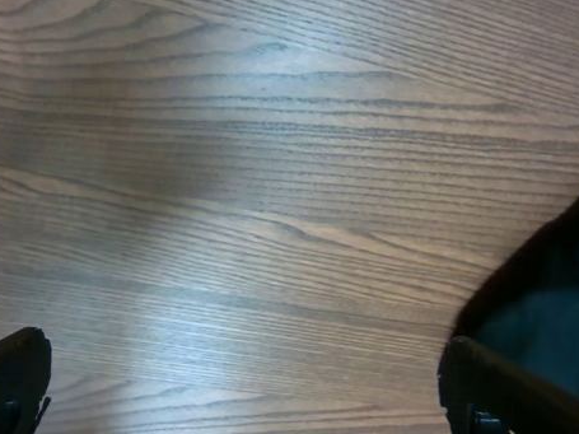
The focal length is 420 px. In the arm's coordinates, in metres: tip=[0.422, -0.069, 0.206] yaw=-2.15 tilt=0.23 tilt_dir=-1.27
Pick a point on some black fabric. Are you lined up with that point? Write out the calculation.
Black fabric: pixel (559, 313)
Going straight down, the gripper lands at: (204, 170)
Gap right in the picture ≈ 0.288 m
Gap up in the picture ≈ -0.119 m
Picture right, in the arm's axes = (cos(yaw), sin(yaw)) = (cos(-2.15), sin(-2.15)) = (-0.547, -0.837)
Picture up, in the arm's axes = (-sin(yaw), cos(yaw)) = (0.837, -0.547)
Move = gap right × picture right + gap up × picture up = 0.288 × (-0.547, -0.837) + (-0.119) × (0.837, -0.547) = (-0.257, -0.176) m
New position = tip + move = (0.422, -0.069) + (-0.257, -0.176) = (0.165, -0.245) m
Distance to move = √((-0.257)² + (-0.176)²) = 0.311 m
Lined up (within 0.02 m)? 0.311 ≥ 0.02, so no
